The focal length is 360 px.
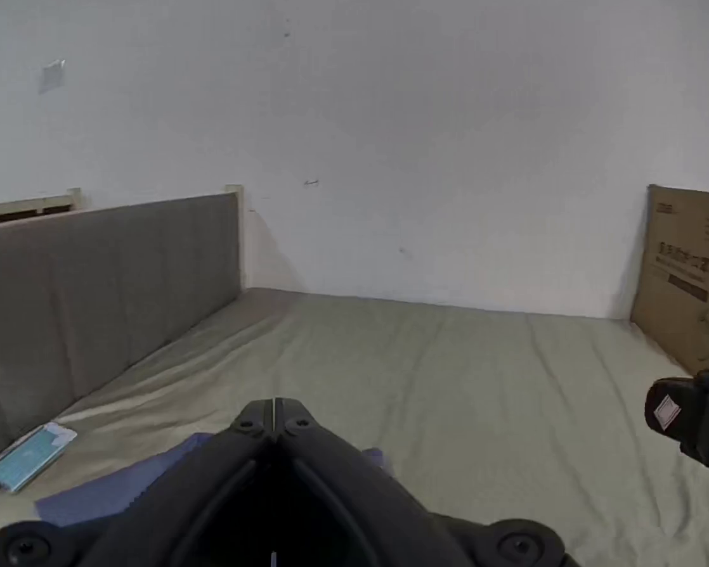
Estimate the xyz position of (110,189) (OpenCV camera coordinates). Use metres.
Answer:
(-1.050, -0.410, 1.285)

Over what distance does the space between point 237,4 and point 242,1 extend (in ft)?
0.076

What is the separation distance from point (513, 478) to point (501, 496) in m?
0.046

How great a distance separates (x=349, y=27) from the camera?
3.360 ft

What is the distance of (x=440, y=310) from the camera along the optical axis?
1.193 metres

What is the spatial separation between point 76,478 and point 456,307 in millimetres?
1145

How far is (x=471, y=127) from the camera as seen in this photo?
1.080 meters

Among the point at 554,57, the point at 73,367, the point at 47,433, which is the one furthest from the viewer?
the point at 554,57

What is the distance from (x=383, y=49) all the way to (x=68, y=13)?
1.595m

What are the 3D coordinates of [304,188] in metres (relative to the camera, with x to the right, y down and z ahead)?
(-0.165, -0.327, 1.204)

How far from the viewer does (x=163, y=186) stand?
1.258 m

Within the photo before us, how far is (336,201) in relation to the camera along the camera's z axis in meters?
1.205

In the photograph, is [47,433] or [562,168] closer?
[47,433]

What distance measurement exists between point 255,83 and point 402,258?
80.5cm

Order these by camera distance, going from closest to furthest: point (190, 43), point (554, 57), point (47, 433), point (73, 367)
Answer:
point (47, 433) → point (73, 367) → point (554, 57) → point (190, 43)

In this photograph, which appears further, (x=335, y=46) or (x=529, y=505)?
(x=335, y=46)

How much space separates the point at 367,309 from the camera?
115.9 centimetres

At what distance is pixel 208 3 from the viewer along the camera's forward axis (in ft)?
3.366

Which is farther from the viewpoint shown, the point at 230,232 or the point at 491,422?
the point at 230,232

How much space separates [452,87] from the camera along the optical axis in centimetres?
104.9

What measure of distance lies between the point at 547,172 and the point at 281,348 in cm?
100.4

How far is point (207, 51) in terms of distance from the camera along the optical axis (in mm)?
1087

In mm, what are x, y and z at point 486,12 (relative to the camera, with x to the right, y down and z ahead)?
(498, -873, 950)
